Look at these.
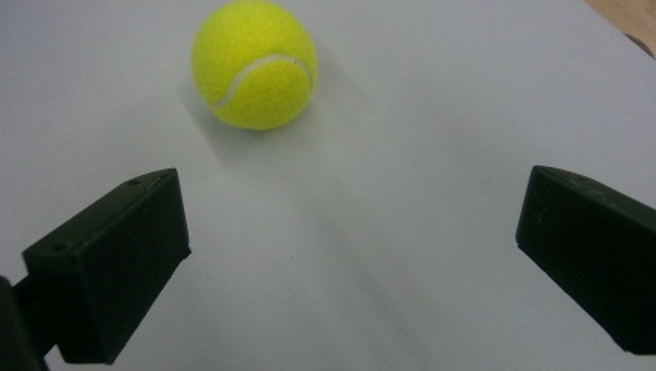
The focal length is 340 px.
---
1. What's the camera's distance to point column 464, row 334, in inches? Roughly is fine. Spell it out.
seven inches
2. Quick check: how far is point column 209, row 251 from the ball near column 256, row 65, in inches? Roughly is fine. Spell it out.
four inches
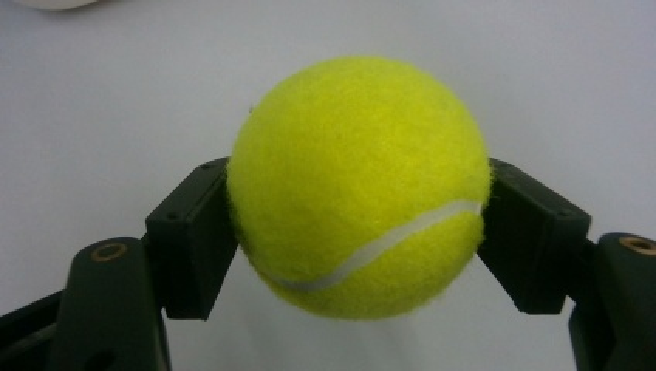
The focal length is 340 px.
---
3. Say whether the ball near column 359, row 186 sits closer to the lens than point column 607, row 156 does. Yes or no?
yes
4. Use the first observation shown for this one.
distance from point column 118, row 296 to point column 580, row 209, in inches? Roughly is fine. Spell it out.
four inches
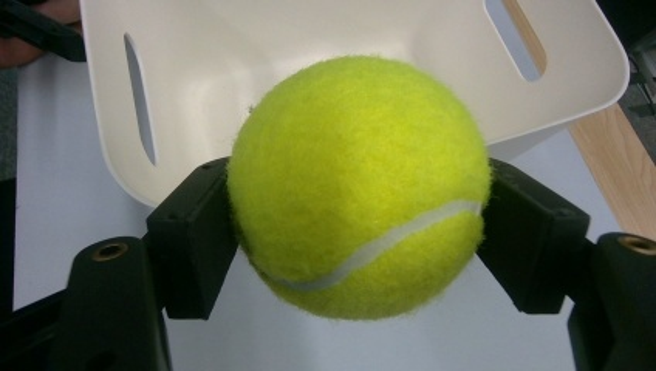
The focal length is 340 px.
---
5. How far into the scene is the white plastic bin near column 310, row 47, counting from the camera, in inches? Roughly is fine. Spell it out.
twelve inches
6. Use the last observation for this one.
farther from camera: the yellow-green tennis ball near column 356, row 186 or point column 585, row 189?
point column 585, row 189
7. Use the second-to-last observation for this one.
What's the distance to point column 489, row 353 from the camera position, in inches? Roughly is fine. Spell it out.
six inches
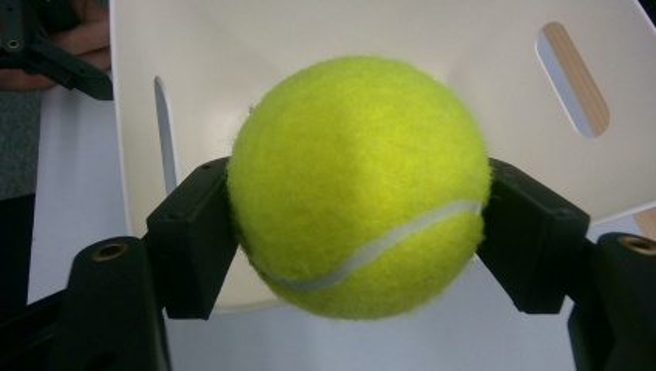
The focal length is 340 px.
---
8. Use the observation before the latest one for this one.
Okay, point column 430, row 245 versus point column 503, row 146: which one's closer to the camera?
point column 430, row 245
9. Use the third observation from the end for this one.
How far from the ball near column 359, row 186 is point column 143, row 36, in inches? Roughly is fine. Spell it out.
seven inches
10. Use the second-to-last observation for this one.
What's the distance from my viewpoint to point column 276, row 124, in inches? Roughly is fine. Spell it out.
three inches
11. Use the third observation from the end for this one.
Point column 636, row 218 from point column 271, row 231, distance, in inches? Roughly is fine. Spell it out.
nine inches
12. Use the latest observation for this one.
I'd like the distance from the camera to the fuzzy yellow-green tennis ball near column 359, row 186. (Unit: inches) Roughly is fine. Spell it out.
three inches
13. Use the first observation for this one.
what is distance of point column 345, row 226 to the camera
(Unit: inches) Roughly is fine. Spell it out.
eight inches
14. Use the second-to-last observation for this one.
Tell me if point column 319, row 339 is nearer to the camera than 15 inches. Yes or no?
yes
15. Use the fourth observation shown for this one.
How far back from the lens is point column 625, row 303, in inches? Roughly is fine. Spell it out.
two inches
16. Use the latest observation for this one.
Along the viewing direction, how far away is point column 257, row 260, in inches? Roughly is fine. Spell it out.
three inches
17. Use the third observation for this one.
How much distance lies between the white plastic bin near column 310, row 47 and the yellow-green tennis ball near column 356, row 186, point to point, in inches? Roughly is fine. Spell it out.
eleven inches
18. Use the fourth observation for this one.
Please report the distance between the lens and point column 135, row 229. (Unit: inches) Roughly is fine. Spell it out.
five inches
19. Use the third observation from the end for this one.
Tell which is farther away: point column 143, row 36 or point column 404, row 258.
point column 143, row 36
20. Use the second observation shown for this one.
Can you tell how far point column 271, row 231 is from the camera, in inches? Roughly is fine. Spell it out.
three inches
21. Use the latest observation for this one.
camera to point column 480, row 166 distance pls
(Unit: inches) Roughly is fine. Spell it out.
three inches
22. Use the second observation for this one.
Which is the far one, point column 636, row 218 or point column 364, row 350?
point column 636, row 218
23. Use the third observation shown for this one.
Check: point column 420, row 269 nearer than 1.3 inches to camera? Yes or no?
no
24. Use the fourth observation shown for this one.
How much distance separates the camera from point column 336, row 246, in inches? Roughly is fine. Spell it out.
three inches
